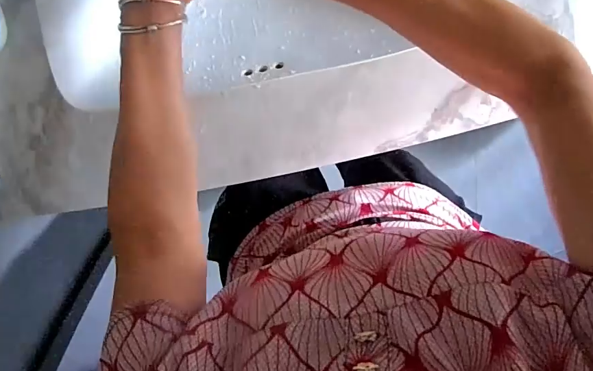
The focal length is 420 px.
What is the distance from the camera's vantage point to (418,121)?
0.444 metres

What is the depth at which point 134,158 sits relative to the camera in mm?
314

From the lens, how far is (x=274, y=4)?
0.473m

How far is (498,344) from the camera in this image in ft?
0.555

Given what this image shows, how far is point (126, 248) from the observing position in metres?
0.313

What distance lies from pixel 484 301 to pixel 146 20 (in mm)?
308

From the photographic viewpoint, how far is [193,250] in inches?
13.04

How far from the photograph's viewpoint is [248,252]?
42.6cm

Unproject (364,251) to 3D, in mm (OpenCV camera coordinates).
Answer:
(45, 45, 279)

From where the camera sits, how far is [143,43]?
30.9 cm

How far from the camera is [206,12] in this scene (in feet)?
1.551

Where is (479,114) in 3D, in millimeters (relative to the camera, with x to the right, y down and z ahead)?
(209, -74, 447)

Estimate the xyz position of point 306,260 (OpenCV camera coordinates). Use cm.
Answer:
(0.6, 5.1, 28.4)
